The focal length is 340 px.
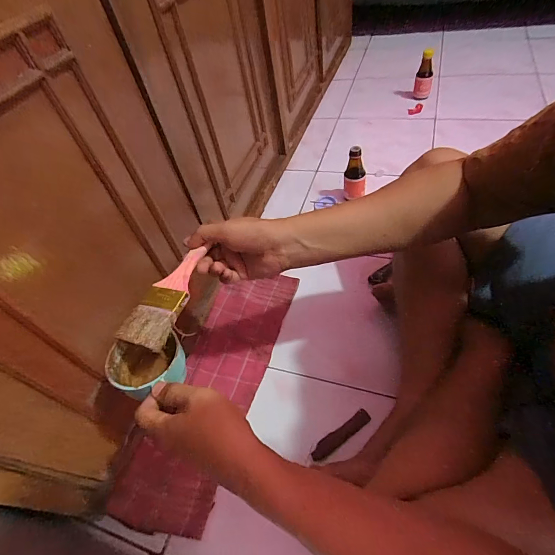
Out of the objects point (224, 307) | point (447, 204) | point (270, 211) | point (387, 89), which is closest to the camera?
point (447, 204)

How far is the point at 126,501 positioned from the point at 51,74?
1.861 ft

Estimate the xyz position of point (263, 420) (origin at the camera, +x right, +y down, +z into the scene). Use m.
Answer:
(-0.022, 0.228, 0.550)

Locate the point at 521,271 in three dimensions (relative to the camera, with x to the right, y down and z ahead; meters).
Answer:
(0.344, -0.009, 0.484)

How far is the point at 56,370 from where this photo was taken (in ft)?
1.393

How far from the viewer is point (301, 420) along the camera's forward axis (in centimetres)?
55.4

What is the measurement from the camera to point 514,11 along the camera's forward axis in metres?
1.552

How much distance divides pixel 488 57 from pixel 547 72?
0.849ft

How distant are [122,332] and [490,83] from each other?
147.4 centimetres

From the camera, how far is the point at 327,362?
24.71 inches

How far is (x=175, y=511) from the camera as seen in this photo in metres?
0.505

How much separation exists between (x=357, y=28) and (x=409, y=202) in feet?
5.387

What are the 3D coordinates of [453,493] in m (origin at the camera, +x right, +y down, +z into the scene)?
(0.173, 0.213, 0.340)

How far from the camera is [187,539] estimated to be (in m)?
0.483

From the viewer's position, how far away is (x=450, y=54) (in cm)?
142.5

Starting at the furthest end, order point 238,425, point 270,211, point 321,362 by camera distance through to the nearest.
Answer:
point 270,211
point 321,362
point 238,425

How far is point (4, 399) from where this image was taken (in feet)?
1.205

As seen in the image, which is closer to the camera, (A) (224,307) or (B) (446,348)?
(B) (446,348)

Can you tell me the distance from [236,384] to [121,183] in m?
0.376

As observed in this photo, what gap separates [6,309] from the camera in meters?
0.351

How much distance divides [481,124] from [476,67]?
45.0 cm

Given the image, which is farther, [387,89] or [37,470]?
[387,89]

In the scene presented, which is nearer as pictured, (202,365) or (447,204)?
(447,204)
